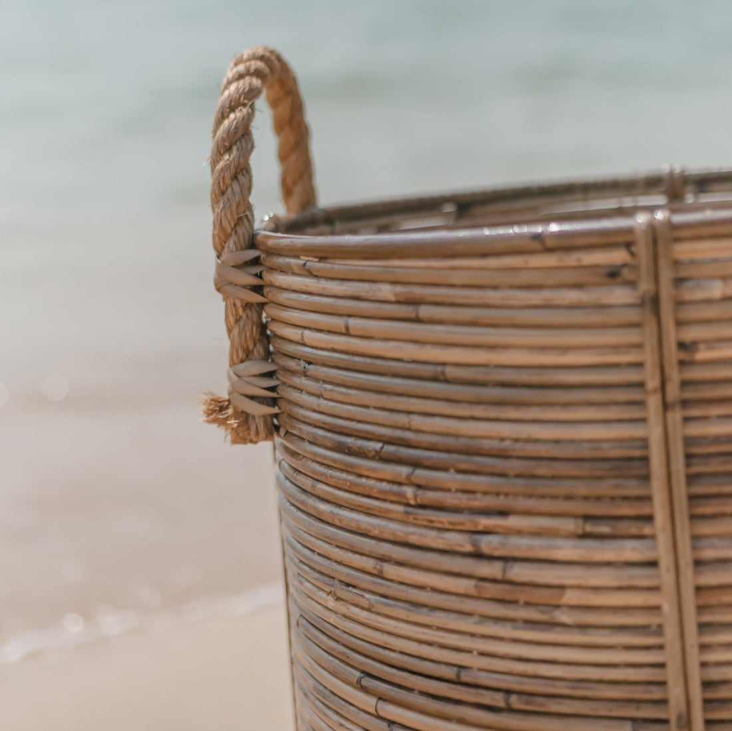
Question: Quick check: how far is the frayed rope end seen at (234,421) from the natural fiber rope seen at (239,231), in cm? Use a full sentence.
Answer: A string stretched from the frayed rope end seen at (234,421) to the natural fiber rope seen at (239,231) would measure 10.7cm.

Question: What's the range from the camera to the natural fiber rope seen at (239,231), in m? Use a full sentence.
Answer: The natural fiber rope seen at (239,231) lies at roughly 0.817m from the camera.

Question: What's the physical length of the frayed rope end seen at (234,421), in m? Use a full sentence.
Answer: The real-world length of the frayed rope end seen at (234,421) comes to approximately 0.045m.

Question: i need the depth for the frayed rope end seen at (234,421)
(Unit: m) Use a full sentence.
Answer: The z-distance from the camera to the frayed rope end seen at (234,421) is 0.842m.

